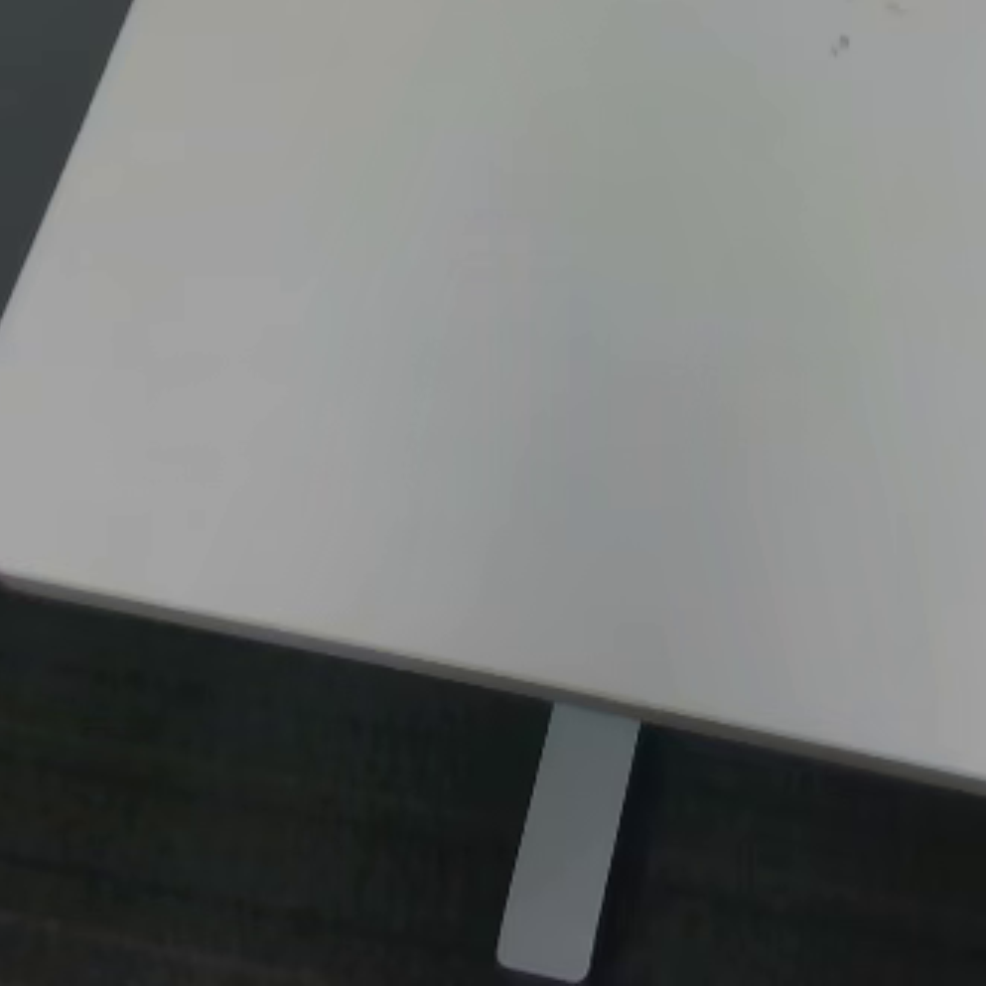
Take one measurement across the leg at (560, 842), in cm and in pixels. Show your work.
Actual size ~ 6.7 cm
Opposite edges: (524, 835), (611, 853)
Size in pixels = sqrt((611 - 524)**2 + (853 - 835)**2) = 89 px
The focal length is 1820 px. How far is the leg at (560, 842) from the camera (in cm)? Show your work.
Depth = focal length * actual size / size in pixels = 1820 * 6.7 / 89 = 137.0 cm
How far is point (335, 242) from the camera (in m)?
0.54
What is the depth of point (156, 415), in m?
0.52
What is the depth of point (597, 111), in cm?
55.5
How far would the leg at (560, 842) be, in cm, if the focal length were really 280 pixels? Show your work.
Depth = focal length * actual size / size in pixels = 280 * 6.7 / 89 = 21.1 cm
